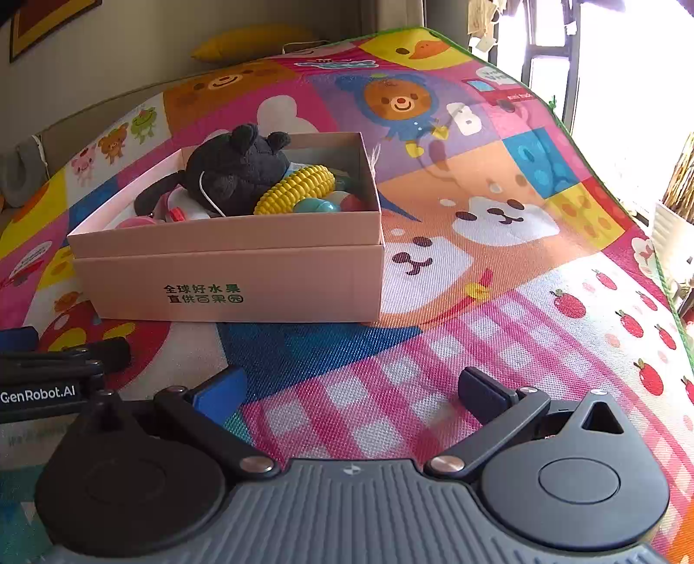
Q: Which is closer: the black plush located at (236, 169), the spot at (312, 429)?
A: spot at (312, 429)
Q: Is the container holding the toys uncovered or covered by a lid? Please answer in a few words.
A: Uncovered, without a lid.
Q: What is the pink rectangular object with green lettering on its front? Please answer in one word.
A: Box
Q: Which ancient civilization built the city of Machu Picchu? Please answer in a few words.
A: The Inca civilization.
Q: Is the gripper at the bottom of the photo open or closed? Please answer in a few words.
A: It is open.
